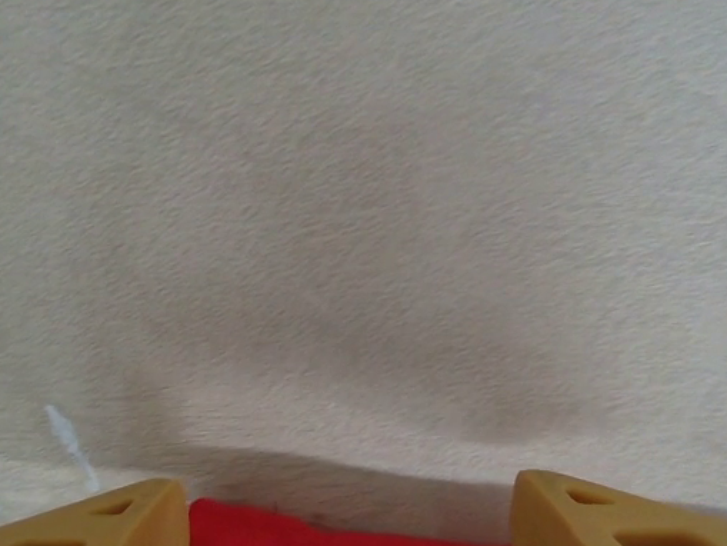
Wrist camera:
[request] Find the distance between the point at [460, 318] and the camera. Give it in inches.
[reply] 3.9 inches
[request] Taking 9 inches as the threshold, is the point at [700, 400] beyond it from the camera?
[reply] No
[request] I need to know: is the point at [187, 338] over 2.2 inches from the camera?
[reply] Yes
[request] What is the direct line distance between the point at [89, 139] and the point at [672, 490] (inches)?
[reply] 4.9 inches
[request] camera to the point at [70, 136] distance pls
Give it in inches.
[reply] 3.6 inches
